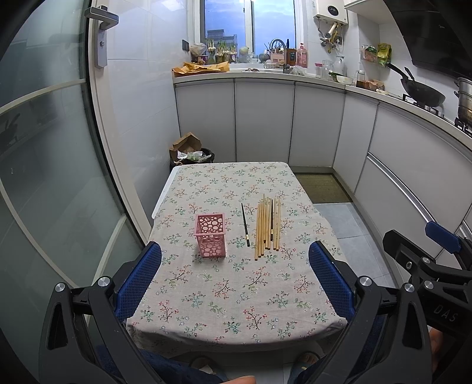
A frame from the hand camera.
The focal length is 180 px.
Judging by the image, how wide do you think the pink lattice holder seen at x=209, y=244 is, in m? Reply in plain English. Side to side, the width of the pink lattice holder seen at x=209, y=244 is about 0.072 meters.
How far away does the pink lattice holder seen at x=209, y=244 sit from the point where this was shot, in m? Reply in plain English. The pink lattice holder seen at x=209, y=244 sits 0.451 meters from the camera.
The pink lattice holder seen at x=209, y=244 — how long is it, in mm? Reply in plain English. From one end to the other, the pink lattice holder seen at x=209, y=244 is roughly 119 millimeters.
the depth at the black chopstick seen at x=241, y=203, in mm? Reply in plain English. The black chopstick seen at x=241, y=203 appears at a camera distance of 673 millimeters.
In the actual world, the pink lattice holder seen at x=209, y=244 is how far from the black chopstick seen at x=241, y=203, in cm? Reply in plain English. The estimated distance from the black chopstick seen at x=241, y=203 to the pink lattice holder seen at x=209, y=244 is 25.7 centimeters.
